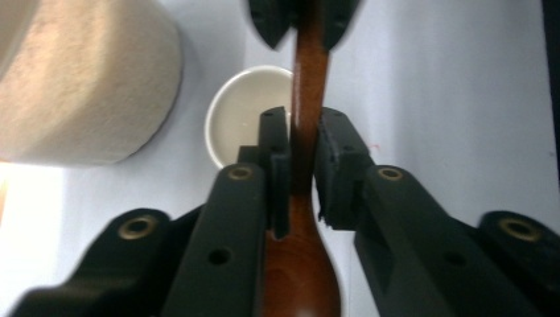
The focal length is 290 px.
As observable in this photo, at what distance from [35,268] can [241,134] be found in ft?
0.948

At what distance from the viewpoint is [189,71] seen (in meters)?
0.258

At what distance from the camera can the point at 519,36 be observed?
0.554 ft

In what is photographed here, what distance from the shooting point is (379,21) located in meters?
0.202

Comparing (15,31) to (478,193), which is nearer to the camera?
(15,31)

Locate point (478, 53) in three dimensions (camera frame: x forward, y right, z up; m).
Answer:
(0.175, 0.124, 0.065)

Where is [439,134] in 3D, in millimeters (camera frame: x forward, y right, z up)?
(176, 99, 15)

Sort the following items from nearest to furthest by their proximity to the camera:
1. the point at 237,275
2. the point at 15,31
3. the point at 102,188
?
the point at 237,275 < the point at 15,31 < the point at 102,188

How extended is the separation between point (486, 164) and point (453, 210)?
3.3 centimetres

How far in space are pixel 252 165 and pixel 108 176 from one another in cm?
26.0

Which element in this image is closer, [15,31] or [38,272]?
[15,31]

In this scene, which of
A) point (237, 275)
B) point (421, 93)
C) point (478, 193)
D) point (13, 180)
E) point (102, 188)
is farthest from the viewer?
point (13, 180)

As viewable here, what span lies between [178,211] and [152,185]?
0.039m

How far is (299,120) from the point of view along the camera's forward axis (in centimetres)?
8.7

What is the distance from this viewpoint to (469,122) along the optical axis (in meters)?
0.171

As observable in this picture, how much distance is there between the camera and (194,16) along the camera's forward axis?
0.879 ft

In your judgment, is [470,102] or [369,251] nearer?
[369,251]

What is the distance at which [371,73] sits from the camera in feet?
0.650

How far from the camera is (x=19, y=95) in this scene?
18.5 centimetres

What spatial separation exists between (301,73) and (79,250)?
29.4 centimetres

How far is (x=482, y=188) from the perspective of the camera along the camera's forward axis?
0.163 m

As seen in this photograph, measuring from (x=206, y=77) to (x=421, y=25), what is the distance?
17.1 cm

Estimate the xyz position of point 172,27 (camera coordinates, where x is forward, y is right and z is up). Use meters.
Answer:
(0.241, -0.090, 0.111)
